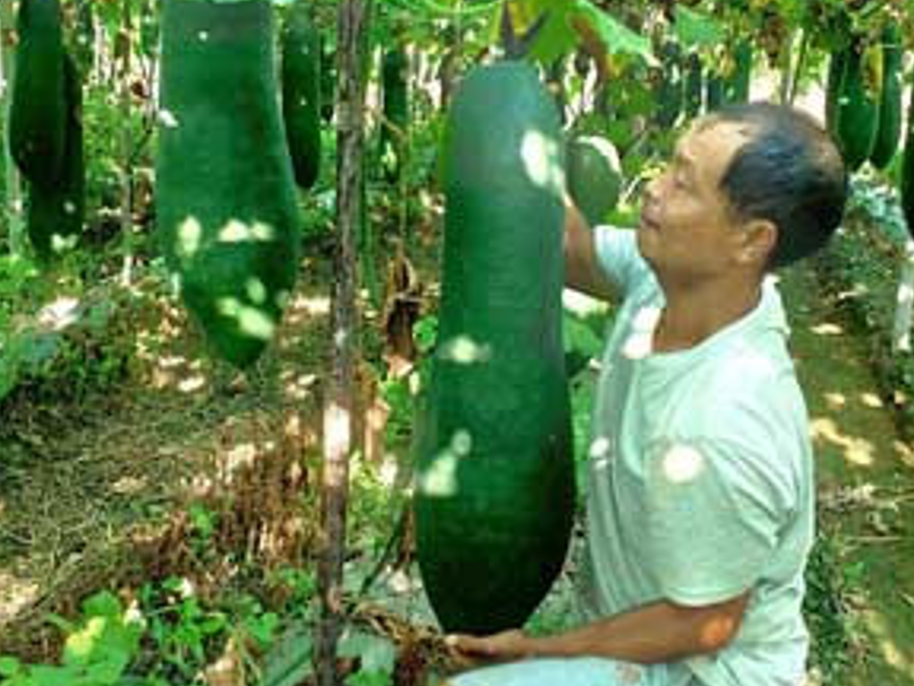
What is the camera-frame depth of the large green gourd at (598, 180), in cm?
307.9
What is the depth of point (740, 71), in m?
7.584
